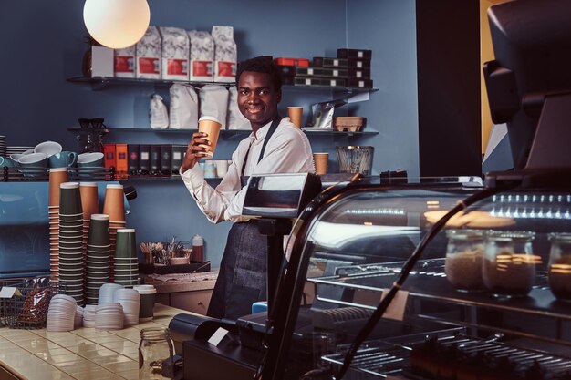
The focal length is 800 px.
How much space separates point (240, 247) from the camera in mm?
3654

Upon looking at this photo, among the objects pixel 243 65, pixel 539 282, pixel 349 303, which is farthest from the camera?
pixel 243 65

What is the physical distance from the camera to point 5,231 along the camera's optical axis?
3.95 m

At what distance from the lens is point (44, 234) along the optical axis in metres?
4.02

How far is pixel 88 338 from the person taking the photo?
287cm

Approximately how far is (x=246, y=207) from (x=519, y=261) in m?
0.61

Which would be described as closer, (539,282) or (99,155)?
(539,282)

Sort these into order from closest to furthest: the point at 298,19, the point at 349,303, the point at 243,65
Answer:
the point at 349,303 < the point at 243,65 < the point at 298,19

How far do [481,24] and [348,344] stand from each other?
570cm

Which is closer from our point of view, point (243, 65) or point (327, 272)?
point (327, 272)

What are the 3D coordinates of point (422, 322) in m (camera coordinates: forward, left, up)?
(1.50, -0.26, -0.25)

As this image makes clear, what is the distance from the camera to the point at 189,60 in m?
5.74

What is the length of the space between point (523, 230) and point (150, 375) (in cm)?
95

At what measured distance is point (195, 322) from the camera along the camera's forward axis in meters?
2.02

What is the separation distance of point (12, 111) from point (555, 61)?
15.8 feet

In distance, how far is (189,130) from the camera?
5945mm

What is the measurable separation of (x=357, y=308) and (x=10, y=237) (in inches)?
112

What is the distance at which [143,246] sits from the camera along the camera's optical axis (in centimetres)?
560

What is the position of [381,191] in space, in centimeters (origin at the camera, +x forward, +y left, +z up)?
(163, -20, 0)

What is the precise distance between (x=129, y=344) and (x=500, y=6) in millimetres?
1795

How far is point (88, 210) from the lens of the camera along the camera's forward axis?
138 inches

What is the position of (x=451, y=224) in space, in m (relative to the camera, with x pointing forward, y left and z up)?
(1.46, -0.31, -0.06)

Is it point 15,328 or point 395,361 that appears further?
point 15,328
